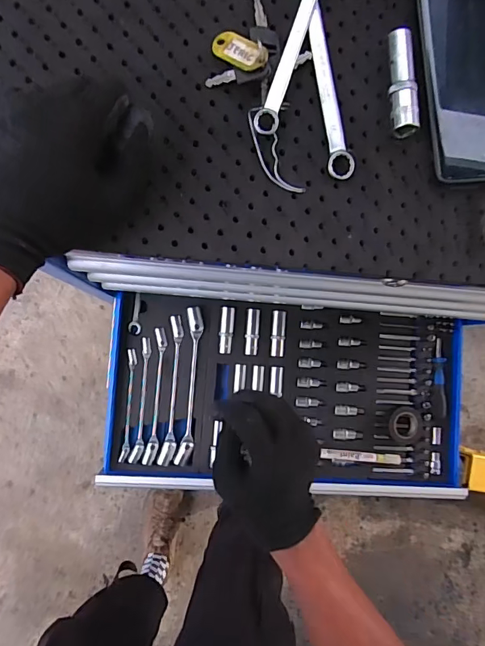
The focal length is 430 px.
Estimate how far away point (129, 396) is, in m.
0.693
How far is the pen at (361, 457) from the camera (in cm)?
72.1
